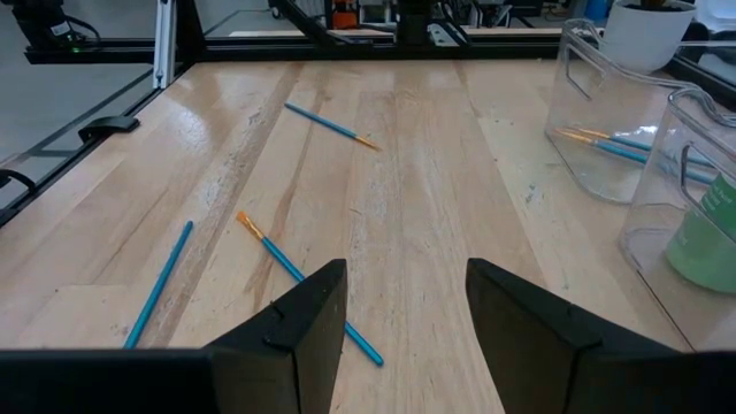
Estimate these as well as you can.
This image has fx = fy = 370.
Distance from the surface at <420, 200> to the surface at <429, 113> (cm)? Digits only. 17.3
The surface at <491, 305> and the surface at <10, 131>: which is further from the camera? surface at <10, 131>
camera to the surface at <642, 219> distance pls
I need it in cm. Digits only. 27.1
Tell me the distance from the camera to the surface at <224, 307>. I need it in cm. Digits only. 23.7
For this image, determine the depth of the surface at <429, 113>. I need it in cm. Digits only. 44.9
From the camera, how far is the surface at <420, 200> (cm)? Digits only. 31.8
